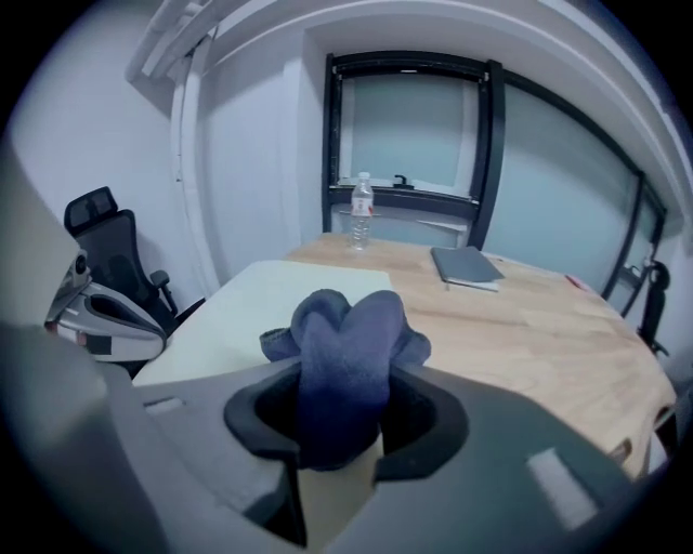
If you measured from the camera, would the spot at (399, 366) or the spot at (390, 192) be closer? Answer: spot at (399, 366)
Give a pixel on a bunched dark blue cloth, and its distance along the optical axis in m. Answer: (341, 352), 0.087 m
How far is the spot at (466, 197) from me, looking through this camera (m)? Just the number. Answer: 0.755
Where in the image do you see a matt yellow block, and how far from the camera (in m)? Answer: No matt yellow block in this image.
